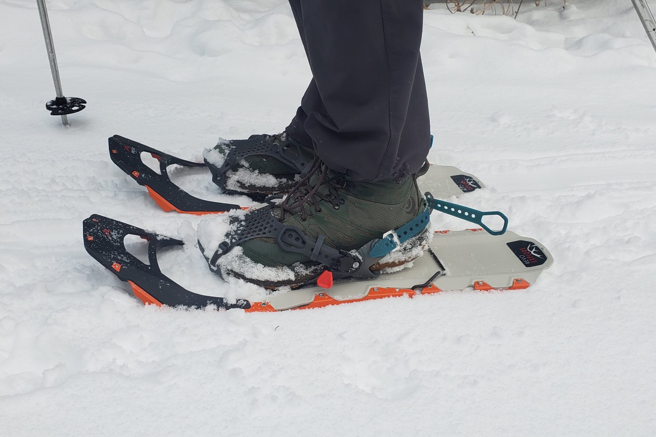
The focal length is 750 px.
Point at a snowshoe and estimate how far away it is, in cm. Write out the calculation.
Location: (332, 287)
Edges: (105, 267), (548, 257)
Span in pixels = sqrt((548 - 105)^2 + (267 - 257)^2) = 443 px
True span ≈ 57.8 cm
Depth = focal length * true span / span in pixels = 750 * 57.8 / 443 = 97.9 cm
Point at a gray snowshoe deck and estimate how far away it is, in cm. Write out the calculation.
Location: (443, 260)
Edges: (248, 310), (547, 250)
Span in pixels = sqrt((547 - 248)^2 + (310 - 250)^2) = 305 px
True span ≈ 40.8 cm
Depth = focal length * true span / span in pixels = 750 * 40.8 / 305 = 100.3 cm
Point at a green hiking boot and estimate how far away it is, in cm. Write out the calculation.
Location: (323, 229)
Edges: (205, 255), (425, 208)
Span in pixels = sqrt((425 - 205)^2 + (255 - 208)^2) = 225 px
True span ≈ 28.6 cm
Depth = focal length * true span / span in pixels = 750 * 28.6 / 225 = 95.3 cm
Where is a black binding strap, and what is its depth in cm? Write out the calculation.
Location: (284, 240)
Edges: (233, 229), (359, 259)
Span in pixels = sqrt((359 - 233)^2 + (259 - 229)^2) = 130 px
True span ≈ 16.3 cm
Depth = focal length * true span / span in pixels = 750 * 16.3 / 130 = 94.0 cm
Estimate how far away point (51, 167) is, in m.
1.240
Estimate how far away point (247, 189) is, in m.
1.214
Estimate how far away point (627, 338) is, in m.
0.891
